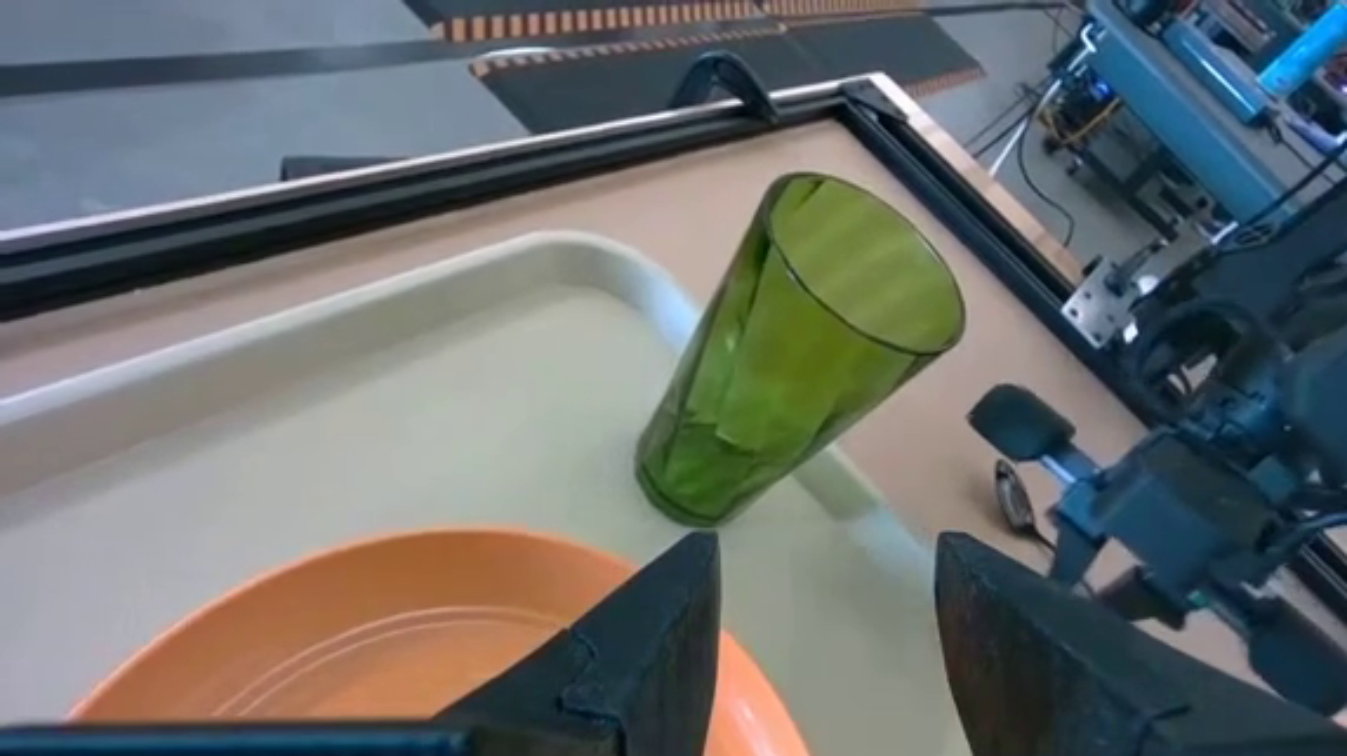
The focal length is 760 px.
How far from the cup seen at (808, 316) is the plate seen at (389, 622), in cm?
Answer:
18.6 centimeters
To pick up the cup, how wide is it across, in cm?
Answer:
7.5 centimeters
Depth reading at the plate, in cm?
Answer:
27.4 centimeters
